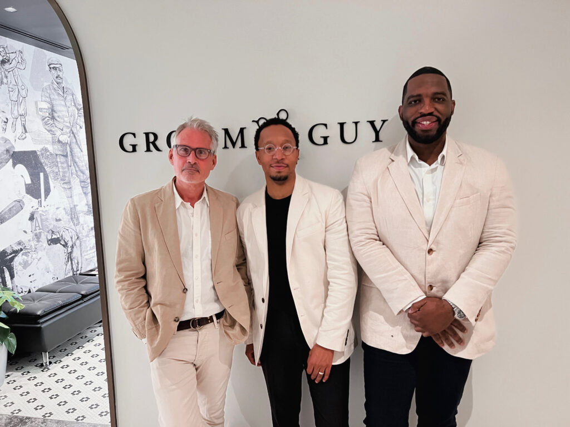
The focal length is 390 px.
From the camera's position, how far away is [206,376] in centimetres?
200

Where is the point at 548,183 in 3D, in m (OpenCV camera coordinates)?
(1.33, -0.15, 1.96)

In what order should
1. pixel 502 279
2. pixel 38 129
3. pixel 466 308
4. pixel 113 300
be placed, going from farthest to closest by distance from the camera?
pixel 38 129 → pixel 113 300 → pixel 502 279 → pixel 466 308

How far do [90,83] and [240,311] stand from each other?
1649 mm

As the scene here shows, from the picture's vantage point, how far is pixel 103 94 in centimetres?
233

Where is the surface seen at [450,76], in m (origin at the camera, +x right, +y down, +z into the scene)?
(0.84, -0.69, 1.96)

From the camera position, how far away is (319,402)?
1902 millimetres

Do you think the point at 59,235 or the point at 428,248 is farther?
the point at 59,235

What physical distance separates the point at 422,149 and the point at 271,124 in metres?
0.71

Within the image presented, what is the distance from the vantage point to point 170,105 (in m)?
2.27

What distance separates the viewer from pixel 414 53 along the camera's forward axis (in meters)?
1.96

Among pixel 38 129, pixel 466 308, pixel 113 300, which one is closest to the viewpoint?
pixel 466 308

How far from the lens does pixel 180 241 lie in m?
1.87

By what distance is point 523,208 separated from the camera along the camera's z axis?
6.53 feet

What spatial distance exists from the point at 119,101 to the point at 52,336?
2.76 metres

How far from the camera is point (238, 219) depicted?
1.97 meters

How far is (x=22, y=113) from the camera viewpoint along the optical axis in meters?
4.62

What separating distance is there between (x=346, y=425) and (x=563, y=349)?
1215 mm

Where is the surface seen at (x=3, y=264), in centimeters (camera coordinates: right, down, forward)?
(-317, 58, 435)

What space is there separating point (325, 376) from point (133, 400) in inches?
57.2

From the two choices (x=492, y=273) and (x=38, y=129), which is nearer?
(x=492, y=273)

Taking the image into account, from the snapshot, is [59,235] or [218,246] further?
[59,235]

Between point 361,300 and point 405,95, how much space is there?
3.25 ft
